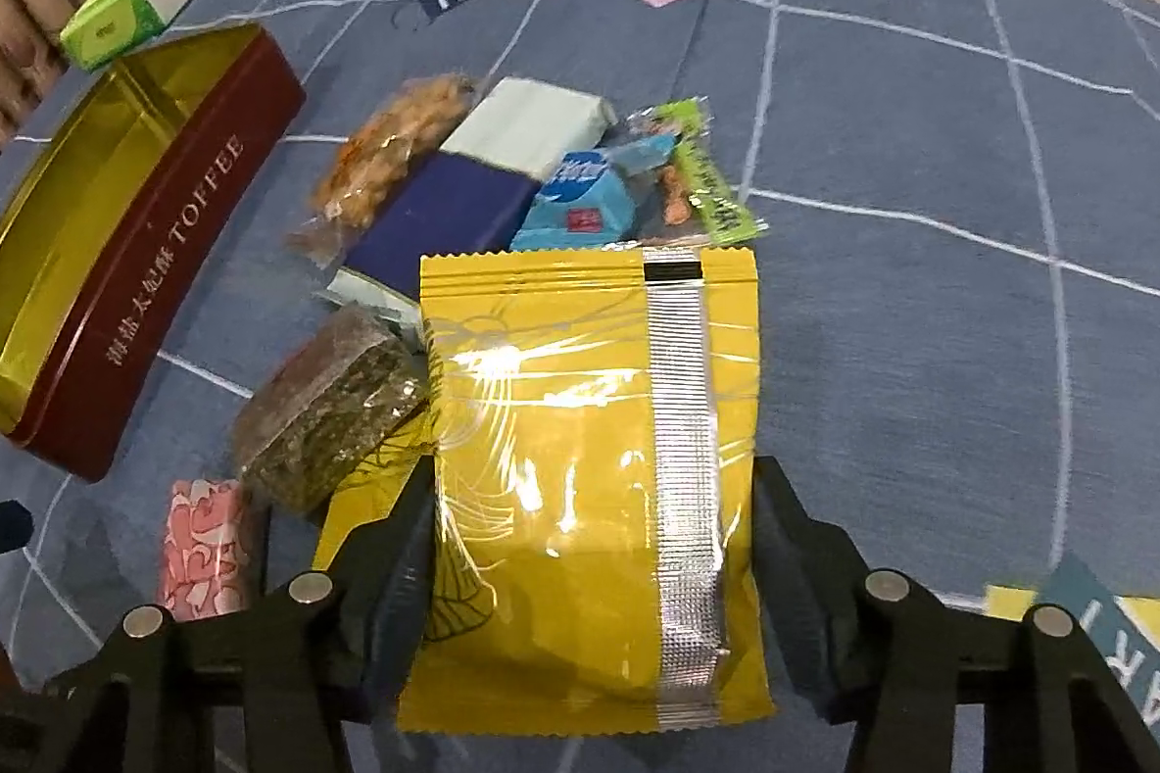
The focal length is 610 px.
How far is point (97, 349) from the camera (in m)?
0.184
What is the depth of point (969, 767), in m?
0.107
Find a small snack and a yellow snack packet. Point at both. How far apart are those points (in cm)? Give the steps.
Small snack: pixel (352, 384), depth ≈ 15.9 cm
Yellow snack packet: pixel (591, 380), depth ≈ 11.3 cm
Gap across the image ≈ 6.8 cm
Depth gap = 15.9 - 11.3 = 4.6 cm
Straight-line distance = √(gap across the image² + depth gap²) = √(6.8² + 4.6²) = 8.2 cm
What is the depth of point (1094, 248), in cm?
17.7
